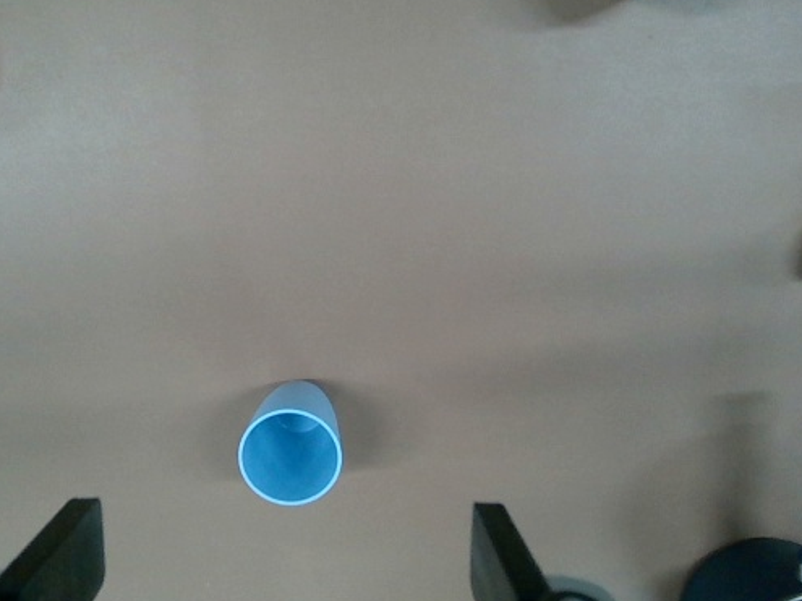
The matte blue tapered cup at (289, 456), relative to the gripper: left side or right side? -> left
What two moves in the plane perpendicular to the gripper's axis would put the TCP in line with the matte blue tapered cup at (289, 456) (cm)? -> left by 2.5 cm / down by 12.5 cm
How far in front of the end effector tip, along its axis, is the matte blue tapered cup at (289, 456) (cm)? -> approximately 36.0 cm
